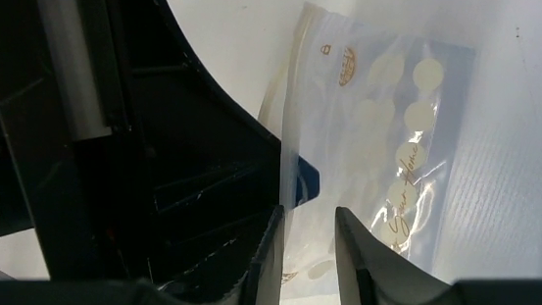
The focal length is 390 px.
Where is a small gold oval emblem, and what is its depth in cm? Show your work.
Position in the image: (346, 56)
Edges: (346, 83), (351, 48)
Size in pixels = sqrt((351 - 346)^2 + (83 - 48)^2) = 35 px
True size ≈ 2.4 cm
Depth = focal length * true size / size in pixels = 390 * 2.4 / 35 = 26.7 cm
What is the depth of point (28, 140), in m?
0.07
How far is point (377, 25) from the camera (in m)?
0.26
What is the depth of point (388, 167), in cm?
25.5
